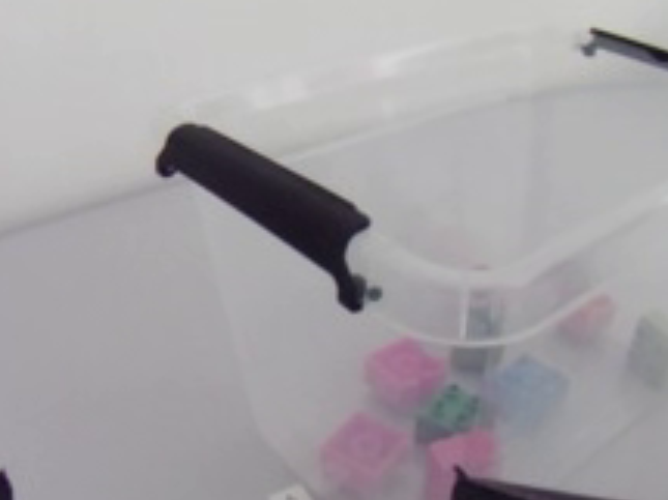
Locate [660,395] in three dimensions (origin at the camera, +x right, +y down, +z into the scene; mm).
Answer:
(194, 80, 376)

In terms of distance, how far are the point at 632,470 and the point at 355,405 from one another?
6.85 inches

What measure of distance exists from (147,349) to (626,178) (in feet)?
1.041

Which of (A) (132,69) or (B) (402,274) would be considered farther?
(A) (132,69)

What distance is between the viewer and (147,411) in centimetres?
38.1

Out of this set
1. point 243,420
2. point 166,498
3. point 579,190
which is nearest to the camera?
point 166,498

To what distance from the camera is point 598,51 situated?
0.385m

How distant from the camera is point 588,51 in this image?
1.253ft

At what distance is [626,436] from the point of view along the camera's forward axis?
360 millimetres

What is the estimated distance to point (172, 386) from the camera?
15.74 inches

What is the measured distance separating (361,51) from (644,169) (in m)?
0.371

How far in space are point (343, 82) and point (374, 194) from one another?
58 millimetres

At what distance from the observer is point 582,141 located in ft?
1.303

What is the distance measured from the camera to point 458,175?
0.369 metres

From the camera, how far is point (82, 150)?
0.586 m

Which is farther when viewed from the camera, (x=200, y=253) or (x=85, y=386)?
(x=200, y=253)

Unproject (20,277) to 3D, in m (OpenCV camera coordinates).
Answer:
(-0.242, 0.019, 0.507)

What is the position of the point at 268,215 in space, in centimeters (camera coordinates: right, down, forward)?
(-1.9, -1.0, 21.0)

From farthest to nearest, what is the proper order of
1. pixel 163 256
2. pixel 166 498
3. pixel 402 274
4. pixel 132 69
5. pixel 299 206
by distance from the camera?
1. pixel 132 69
2. pixel 163 256
3. pixel 166 498
4. pixel 299 206
5. pixel 402 274

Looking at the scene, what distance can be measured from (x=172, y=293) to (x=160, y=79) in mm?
220

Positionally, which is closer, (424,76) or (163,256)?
(424,76)

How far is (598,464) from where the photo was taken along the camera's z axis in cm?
34.3

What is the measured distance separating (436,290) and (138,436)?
24.6cm
